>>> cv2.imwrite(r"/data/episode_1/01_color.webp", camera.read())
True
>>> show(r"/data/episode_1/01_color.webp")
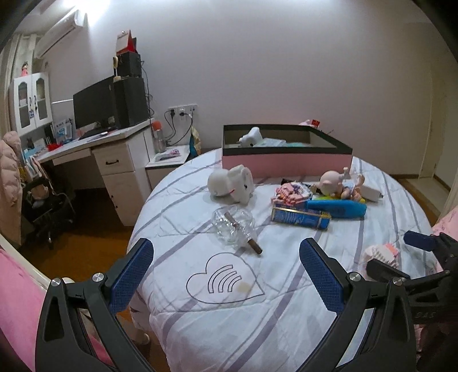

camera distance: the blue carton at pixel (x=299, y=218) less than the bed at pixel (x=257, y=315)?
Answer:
No.
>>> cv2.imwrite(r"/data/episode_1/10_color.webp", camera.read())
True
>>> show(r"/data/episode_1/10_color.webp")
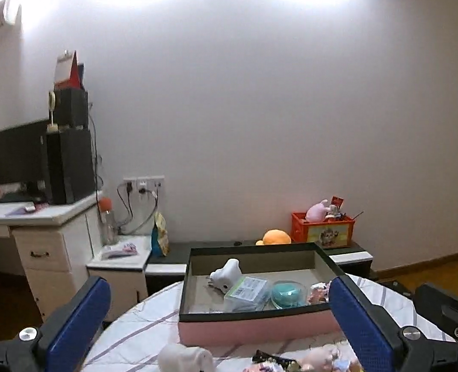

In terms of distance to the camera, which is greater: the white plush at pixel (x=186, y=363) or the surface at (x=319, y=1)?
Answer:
The surface at (x=319, y=1).
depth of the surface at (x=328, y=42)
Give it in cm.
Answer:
Approx. 139.4 centimetres.
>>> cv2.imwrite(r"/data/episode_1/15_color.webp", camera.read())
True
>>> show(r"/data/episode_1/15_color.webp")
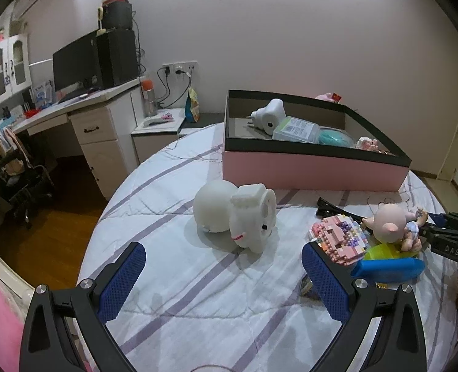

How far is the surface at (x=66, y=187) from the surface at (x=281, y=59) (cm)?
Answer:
Approx. 204.6 centimetres.
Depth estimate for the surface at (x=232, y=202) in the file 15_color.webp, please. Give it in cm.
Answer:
Approx. 13.4 centimetres.
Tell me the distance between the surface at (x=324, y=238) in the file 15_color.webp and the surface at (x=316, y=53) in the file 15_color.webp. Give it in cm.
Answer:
Approx. 138.7 centimetres.
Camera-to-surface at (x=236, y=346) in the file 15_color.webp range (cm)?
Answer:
Approx. 8.9 centimetres.
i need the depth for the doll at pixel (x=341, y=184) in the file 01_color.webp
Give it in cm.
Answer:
Approx. 22.6 centimetres.
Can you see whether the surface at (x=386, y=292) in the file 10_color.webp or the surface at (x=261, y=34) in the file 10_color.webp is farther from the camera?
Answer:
The surface at (x=261, y=34) in the file 10_color.webp.
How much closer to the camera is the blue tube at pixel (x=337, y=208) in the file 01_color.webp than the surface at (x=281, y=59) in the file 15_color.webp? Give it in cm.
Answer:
82.3 centimetres.
